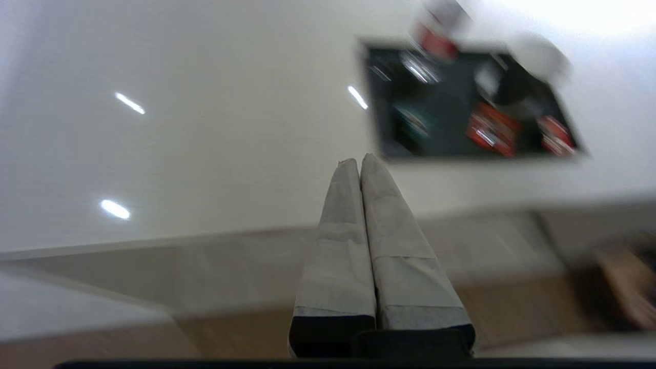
[INFO] the surface at 518,35 rearward offset from the surface at 190,129 (cm): 19.6
[INFO] the tray located at 382,138 / the surface at 477,204 distance (cm): 17.7
[INFO] range to the tray located at 382,138 (cm): 53.6
[INFO] which farther the surface at 218,37 or the surface at 503,212: surface at 218,37
[INFO] the surface at 447,31 range from camera (cm): 50.6
[INFO] estimated depth of the surface at 477,204 (cm): 50.6
[INFO] the surface at 460,69 range from camera (cm): 62.2
